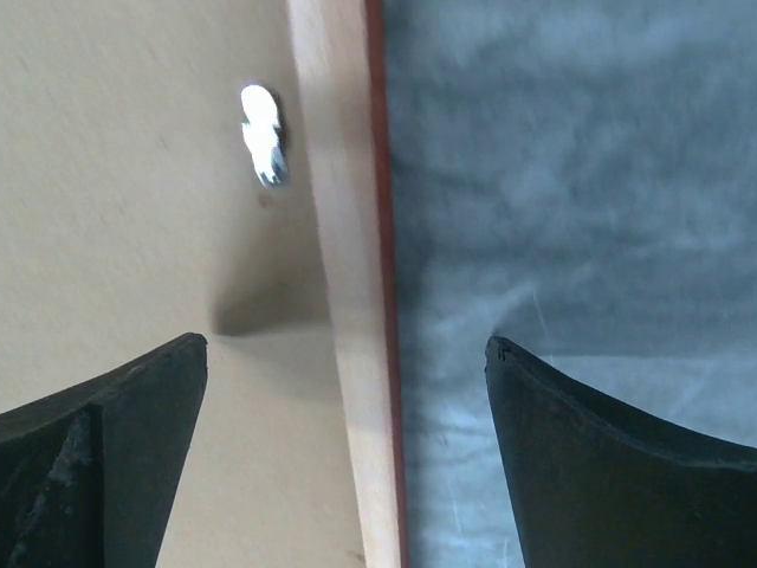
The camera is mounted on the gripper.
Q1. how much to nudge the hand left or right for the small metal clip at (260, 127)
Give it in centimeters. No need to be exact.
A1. left: 2 centimeters

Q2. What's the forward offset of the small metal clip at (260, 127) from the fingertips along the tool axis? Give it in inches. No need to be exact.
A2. 1 inch

